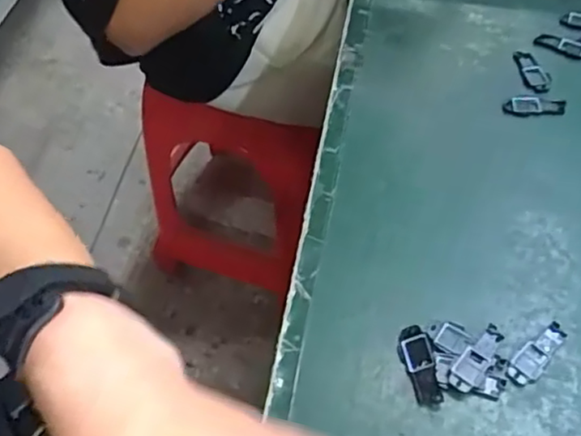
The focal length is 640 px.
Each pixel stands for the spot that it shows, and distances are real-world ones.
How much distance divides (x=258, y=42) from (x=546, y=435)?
0.534 meters

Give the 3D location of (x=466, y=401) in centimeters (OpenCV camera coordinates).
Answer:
(8.4, 8.8, 30.5)

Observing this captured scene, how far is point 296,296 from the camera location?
1.129 feet

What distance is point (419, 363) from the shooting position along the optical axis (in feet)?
1.038

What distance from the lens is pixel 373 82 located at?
44.4 centimetres

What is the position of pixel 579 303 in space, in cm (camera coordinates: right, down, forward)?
(15.2, 4.5, 33.4)

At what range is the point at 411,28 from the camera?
47.1 centimetres

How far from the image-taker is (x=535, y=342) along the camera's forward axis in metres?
0.321

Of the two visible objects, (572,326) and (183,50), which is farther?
(183,50)

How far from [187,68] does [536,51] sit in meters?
0.439

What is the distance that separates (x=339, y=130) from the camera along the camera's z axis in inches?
16.25

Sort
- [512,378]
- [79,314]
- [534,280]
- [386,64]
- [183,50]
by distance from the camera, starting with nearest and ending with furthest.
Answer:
[79,314], [512,378], [534,280], [386,64], [183,50]

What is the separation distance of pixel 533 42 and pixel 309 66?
31.6cm

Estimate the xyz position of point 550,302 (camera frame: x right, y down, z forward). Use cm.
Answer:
(13.7, 4.5, 33.5)

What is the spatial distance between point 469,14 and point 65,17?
4.176ft

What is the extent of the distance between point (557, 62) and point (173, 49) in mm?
455

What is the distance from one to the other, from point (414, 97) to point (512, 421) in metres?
0.224

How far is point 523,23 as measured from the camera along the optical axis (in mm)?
469

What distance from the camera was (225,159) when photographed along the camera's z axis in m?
1.337

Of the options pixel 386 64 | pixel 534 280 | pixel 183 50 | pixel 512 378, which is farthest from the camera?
pixel 183 50

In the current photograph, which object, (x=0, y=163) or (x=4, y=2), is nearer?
(x=0, y=163)

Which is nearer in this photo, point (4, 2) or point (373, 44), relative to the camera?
point (373, 44)

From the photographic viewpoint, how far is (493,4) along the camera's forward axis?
48.2 centimetres
